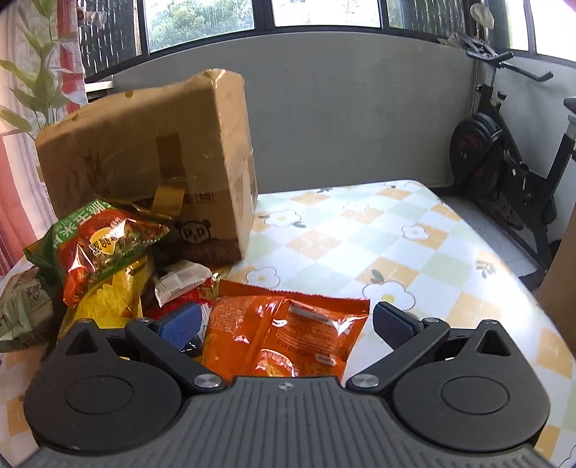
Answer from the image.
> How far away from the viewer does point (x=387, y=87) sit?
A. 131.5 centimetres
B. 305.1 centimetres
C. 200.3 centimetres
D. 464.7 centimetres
A
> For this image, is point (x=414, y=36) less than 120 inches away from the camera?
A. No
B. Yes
B
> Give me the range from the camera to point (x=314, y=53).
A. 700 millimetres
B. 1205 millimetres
B
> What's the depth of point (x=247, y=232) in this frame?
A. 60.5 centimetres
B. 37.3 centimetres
B
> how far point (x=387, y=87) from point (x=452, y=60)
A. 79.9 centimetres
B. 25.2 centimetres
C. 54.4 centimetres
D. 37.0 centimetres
C
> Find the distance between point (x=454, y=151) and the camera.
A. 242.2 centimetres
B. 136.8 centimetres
B
